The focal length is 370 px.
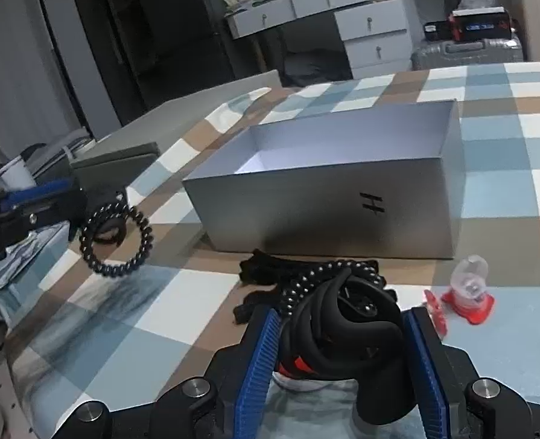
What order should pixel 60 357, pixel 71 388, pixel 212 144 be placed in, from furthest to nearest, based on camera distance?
pixel 212 144 > pixel 60 357 > pixel 71 388

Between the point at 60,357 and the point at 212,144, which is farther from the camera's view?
the point at 212,144

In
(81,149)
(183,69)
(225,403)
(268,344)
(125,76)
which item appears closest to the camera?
(225,403)

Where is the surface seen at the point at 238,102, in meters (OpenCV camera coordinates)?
(-0.063, -0.216, 0.670)

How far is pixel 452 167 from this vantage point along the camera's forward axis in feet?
0.62

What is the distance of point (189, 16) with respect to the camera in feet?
6.37

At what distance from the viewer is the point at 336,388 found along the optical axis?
155 mm

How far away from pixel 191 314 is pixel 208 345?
35 millimetres

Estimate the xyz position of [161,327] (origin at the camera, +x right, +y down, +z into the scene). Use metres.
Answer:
(-0.077, 0.073, 0.241)

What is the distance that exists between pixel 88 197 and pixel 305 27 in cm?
220.4

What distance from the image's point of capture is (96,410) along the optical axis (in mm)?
72

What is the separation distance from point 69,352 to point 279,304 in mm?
191

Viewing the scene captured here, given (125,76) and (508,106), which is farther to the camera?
(125,76)

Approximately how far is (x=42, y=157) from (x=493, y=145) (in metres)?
1.91

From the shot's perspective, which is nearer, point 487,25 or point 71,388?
point 71,388

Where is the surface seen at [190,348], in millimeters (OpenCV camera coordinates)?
(-50, 77, 213)

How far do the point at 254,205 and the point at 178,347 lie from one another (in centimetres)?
10.3

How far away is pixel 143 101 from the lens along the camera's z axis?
2.64 m

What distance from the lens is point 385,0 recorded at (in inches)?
57.52

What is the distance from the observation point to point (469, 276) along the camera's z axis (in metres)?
0.15

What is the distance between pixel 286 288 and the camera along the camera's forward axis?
0.622 ft

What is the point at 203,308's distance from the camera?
0.793ft

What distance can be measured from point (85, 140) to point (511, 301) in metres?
1.93
